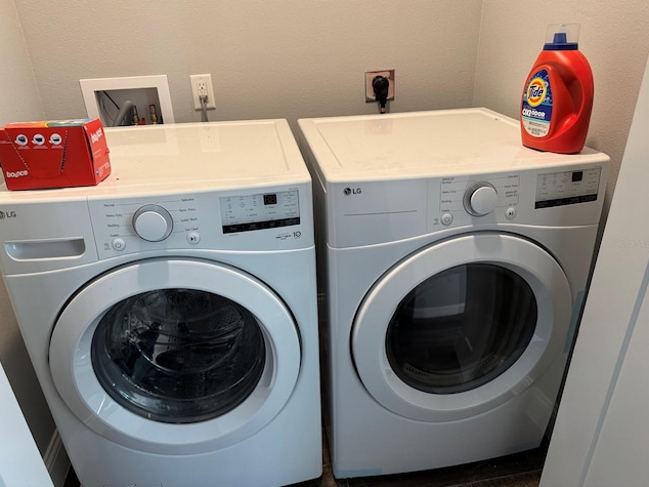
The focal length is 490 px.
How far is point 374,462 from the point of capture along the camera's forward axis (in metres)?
1.24

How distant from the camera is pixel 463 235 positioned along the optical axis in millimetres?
978

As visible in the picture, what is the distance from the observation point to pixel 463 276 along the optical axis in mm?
1078

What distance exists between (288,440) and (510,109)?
1.11m

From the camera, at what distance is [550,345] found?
113 centimetres

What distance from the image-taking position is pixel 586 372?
90 cm

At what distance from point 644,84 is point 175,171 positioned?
32.1 inches

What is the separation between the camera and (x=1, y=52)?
1.22 metres

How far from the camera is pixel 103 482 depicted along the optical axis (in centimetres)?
115

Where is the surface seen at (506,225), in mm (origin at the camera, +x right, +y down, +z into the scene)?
(366, -37, 977)

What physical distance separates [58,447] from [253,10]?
1329 mm

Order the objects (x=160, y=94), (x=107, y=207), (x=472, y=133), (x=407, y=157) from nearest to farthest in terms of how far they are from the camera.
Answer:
(x=107, y=207), (x=407, y=157), (x=472, y=133), (x=160, y=94)

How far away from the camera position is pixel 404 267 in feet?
3.18

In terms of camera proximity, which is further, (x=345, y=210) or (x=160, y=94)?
(x=160, y=94)

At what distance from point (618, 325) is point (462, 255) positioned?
294mm

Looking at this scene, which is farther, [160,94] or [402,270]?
[160,94]

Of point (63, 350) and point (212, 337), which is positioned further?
point (212, 337)

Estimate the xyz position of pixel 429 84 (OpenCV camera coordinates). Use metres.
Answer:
(0.35, -0.52, 1.60)

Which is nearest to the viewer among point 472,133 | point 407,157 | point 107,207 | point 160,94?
point 107,207

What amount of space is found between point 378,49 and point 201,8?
544 mm

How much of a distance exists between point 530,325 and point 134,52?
130 centimetres

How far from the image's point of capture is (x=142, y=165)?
1.03 meters

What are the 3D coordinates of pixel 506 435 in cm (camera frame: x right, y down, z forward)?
(48, 50, 127)
